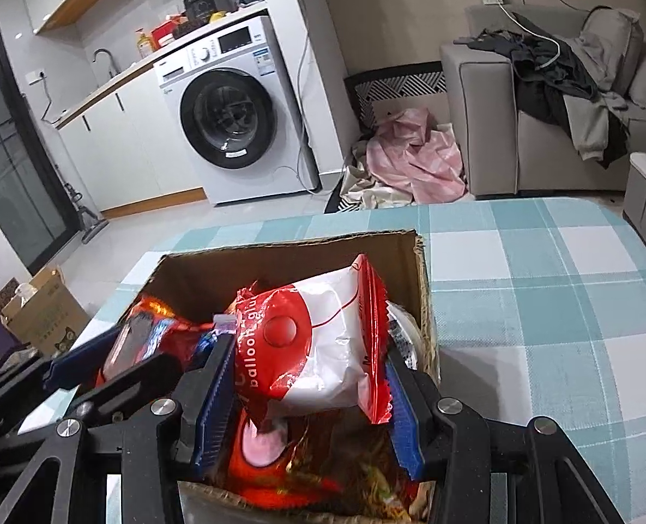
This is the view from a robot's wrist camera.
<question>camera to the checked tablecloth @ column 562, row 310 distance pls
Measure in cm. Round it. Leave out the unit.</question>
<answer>26</answer>
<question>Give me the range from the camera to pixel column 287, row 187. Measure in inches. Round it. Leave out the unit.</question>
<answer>69</answer>
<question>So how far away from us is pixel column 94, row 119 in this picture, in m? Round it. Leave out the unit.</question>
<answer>1.97</answer>
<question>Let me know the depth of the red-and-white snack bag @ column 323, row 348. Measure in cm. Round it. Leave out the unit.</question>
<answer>11</answer>
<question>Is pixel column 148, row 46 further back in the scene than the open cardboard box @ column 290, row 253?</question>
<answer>Yes.</answer>
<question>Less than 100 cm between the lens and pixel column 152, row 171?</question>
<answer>No.</answer>
